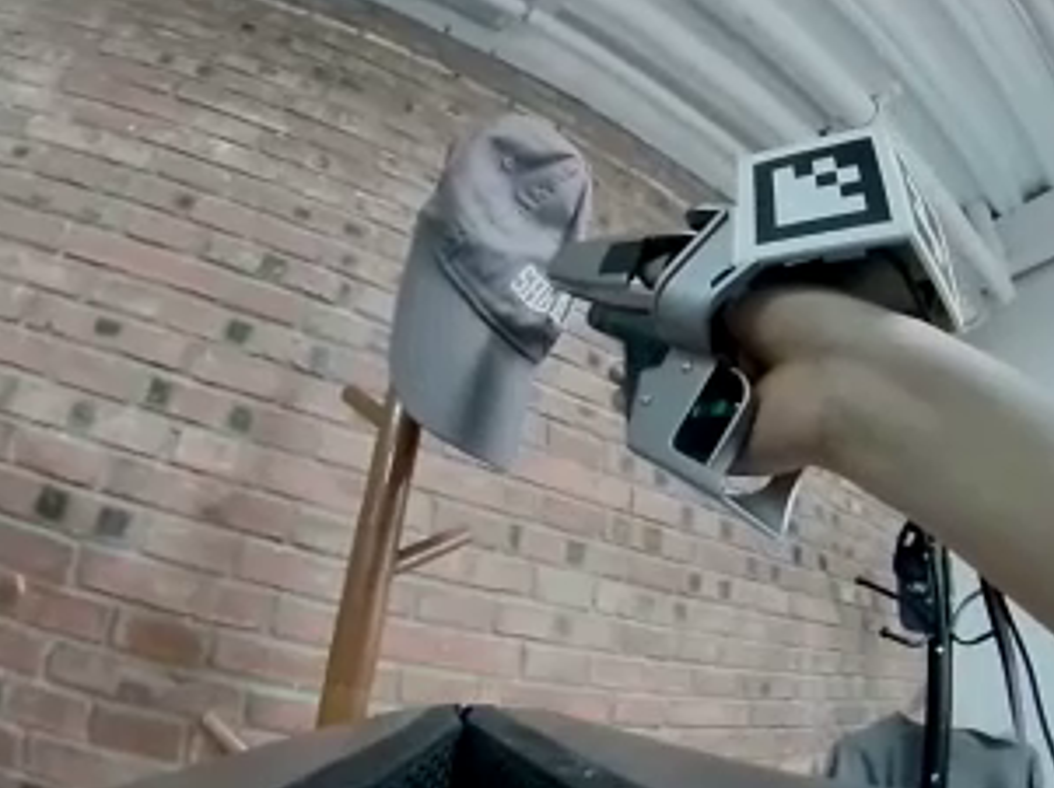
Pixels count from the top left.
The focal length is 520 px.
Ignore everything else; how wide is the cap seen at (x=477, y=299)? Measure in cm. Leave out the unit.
10.5

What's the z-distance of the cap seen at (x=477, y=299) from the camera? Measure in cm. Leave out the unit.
31.0

